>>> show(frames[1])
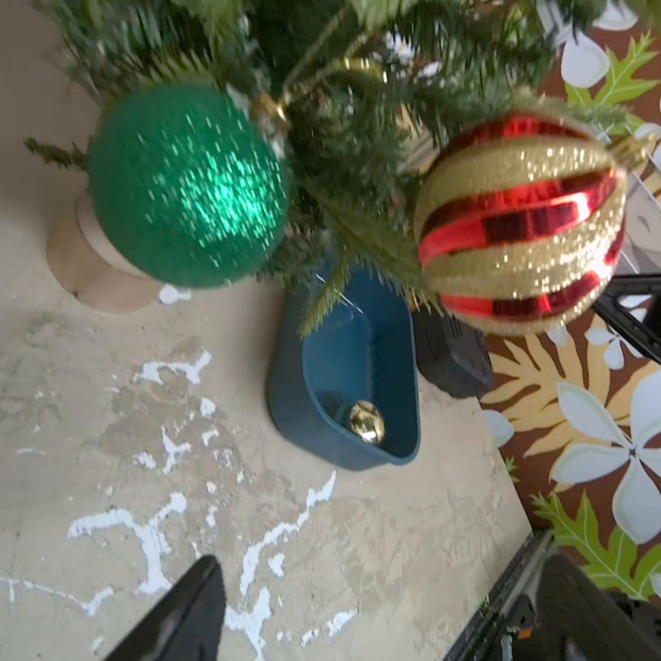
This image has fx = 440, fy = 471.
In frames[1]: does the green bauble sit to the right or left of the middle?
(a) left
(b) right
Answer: a
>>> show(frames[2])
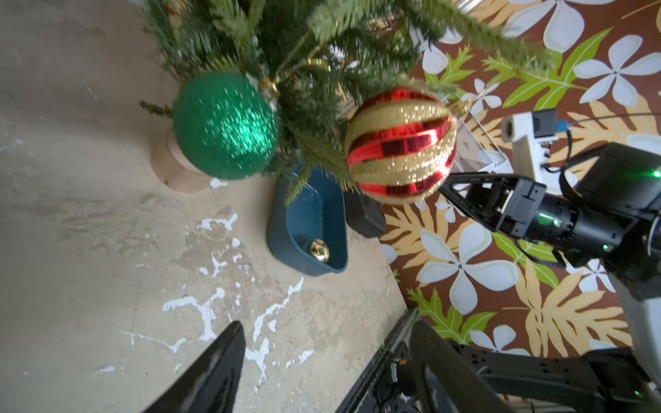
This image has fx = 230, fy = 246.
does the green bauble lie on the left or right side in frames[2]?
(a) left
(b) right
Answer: a
